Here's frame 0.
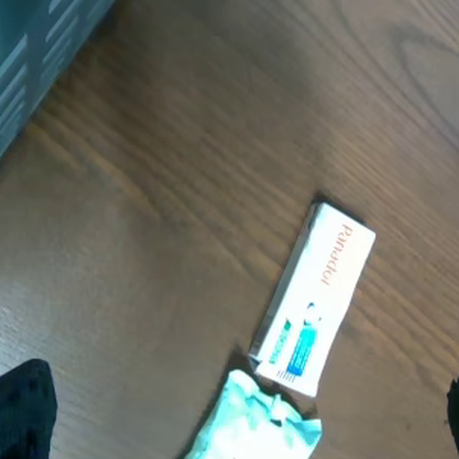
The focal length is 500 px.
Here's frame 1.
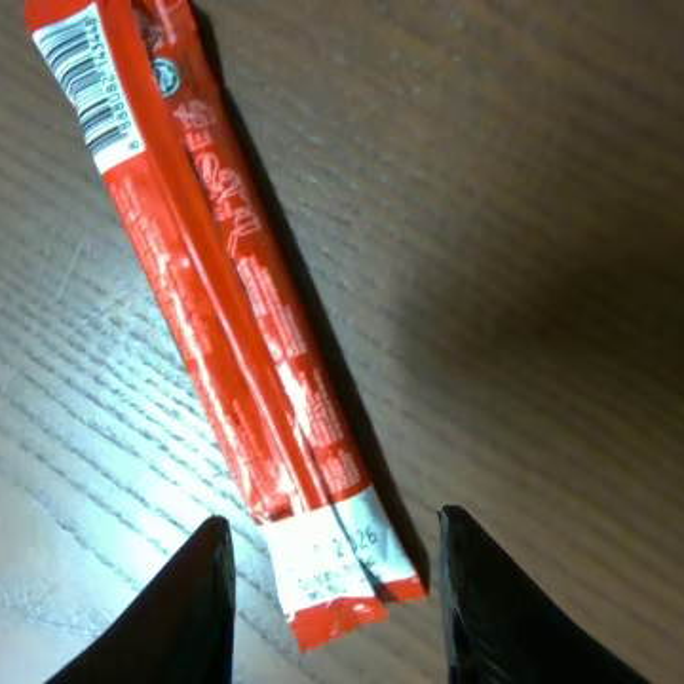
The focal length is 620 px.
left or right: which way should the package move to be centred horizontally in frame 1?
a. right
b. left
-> a. right
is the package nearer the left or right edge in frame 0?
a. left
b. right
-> b. right
